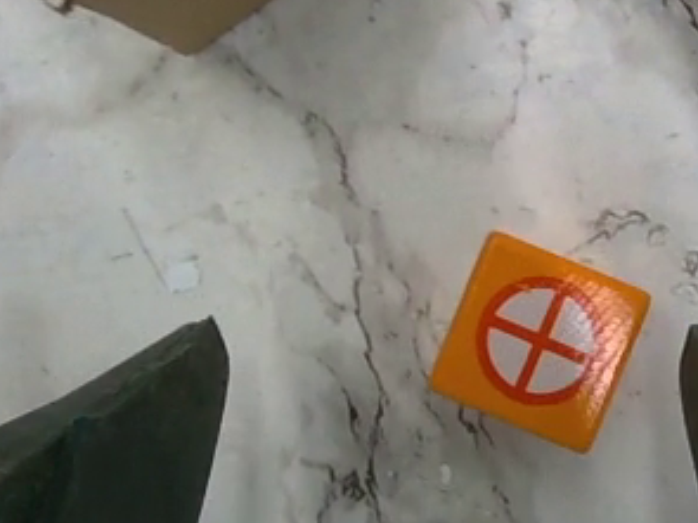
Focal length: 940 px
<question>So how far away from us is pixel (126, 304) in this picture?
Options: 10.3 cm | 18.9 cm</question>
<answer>18.9 cm</answer>
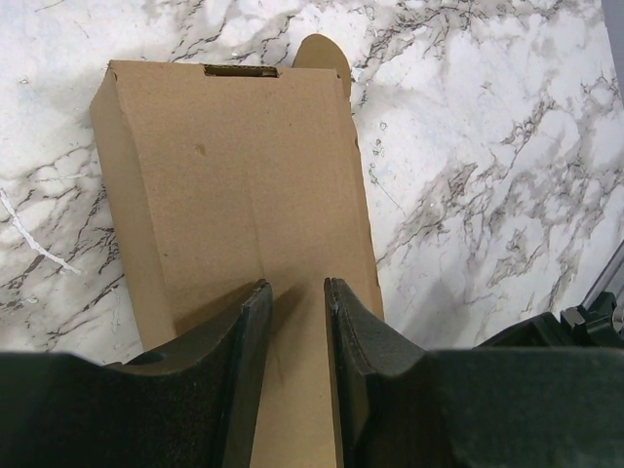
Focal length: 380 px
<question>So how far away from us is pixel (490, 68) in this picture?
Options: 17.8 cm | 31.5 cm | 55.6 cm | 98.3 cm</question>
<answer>31.5 cm</answer>
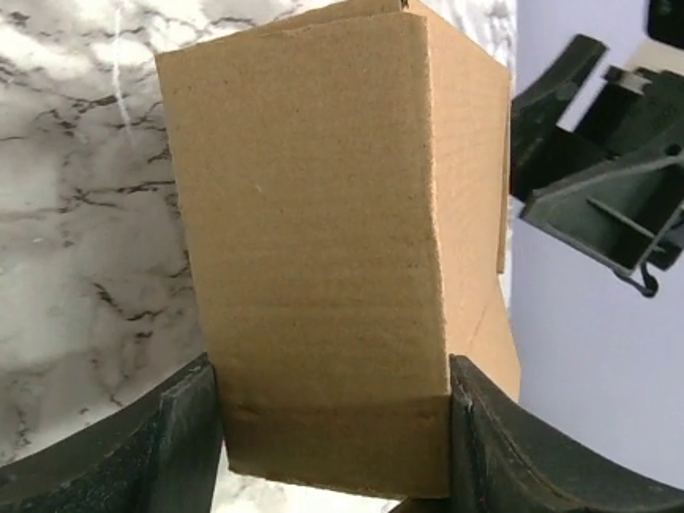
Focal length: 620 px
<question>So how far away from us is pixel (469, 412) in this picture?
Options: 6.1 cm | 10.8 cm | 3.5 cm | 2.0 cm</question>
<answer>10.8 cm</answer>
